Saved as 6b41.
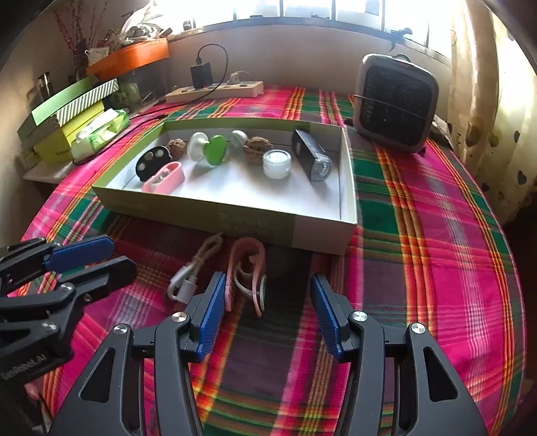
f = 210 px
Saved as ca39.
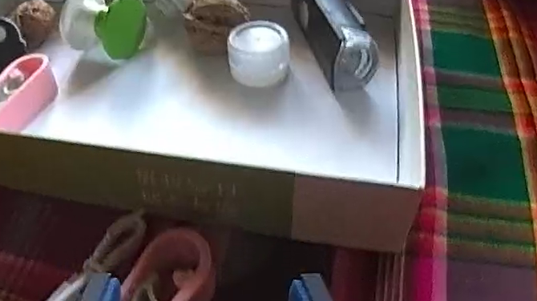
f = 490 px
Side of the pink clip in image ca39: left.
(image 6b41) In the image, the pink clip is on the left.
